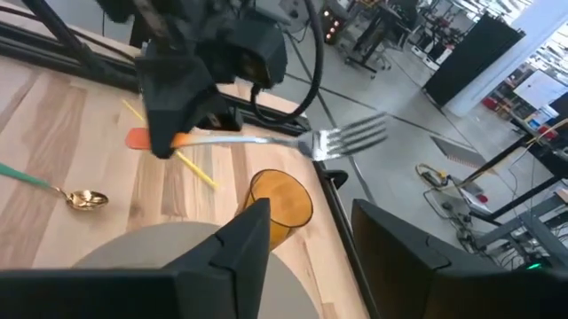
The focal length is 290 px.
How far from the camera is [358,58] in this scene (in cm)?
528.9

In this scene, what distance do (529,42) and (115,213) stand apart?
6.162 m

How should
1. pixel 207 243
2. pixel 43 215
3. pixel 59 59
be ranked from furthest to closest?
pixel 59 59 → pixel 43 215 → pixel 207 243

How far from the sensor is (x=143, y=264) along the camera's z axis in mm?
387

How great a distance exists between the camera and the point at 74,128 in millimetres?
480

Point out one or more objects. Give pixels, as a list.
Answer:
- fork (265, 140)

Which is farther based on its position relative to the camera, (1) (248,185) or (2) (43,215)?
(1) (248,185)

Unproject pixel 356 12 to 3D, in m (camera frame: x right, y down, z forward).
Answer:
(1.216, -2.527, 4.922)

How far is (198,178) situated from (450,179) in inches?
157.52

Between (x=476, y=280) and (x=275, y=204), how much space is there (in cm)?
37.6

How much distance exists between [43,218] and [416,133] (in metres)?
4.893

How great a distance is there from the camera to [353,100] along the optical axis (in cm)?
418.9

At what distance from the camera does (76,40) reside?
52.2 centimetres

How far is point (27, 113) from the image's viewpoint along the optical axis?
1.501ft

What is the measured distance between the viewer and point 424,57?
18.410 ft

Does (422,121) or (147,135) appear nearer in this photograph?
(147,135)

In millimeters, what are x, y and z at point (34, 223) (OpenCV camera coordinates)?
(-314, 80, 358)

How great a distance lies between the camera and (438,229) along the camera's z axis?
285.4cm
